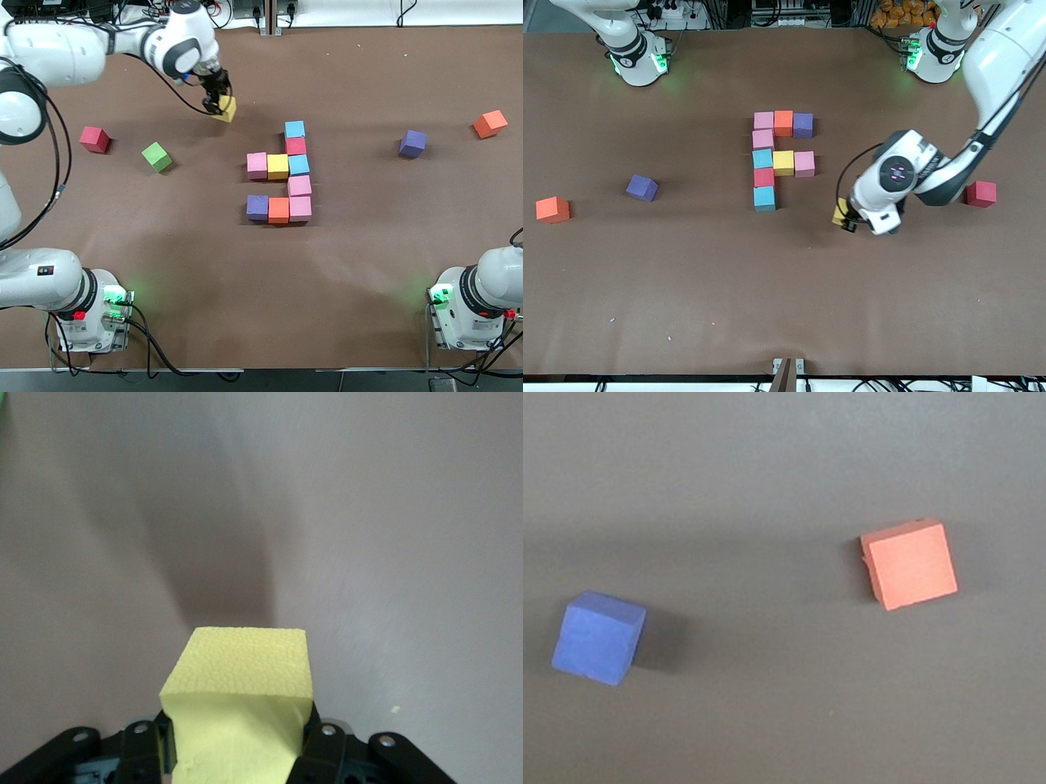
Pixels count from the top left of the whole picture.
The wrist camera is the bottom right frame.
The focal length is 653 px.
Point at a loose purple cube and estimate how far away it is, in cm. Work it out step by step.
Location: (599, 638)
Edge pixels: (587, 677), (610, 596)
Size in the image = sqrt((610 - 587)^2 + (677 - 596)^2) = 84 px
Actual size: about 7.6 cm
Depth = focal length * actual size / size in the image = 653 * 7.6 / 84 = 59.1 cm
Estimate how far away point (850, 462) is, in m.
0.579
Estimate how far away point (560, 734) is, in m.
0.632
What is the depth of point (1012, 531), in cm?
58.4
